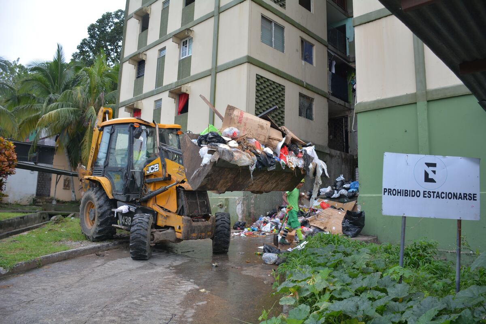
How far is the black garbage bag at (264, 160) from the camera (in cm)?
533.2
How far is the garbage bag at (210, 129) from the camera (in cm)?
573.8
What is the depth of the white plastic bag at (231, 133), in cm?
536.7
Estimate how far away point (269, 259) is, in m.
6.53
